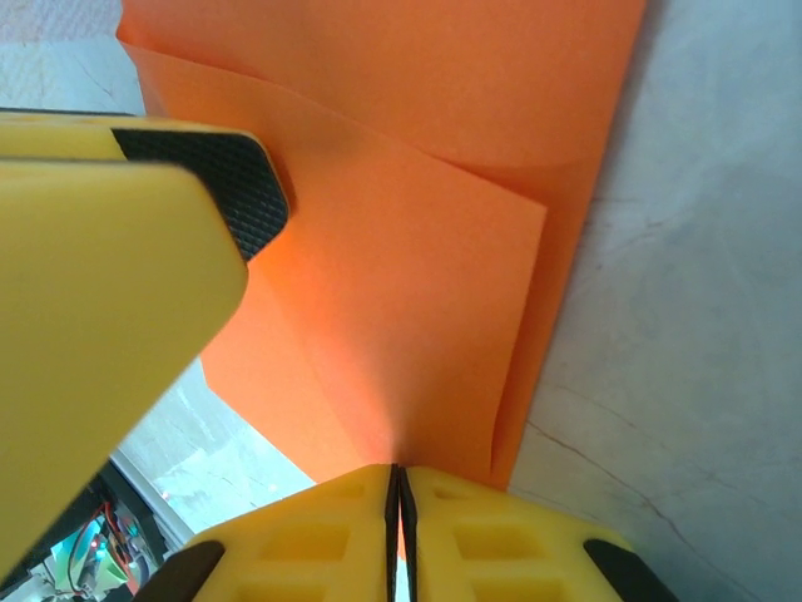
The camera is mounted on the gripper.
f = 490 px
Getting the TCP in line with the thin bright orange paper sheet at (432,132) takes 3 mm right and 65 mm up.
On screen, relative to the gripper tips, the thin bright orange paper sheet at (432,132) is higher.
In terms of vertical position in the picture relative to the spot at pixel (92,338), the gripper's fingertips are further down.
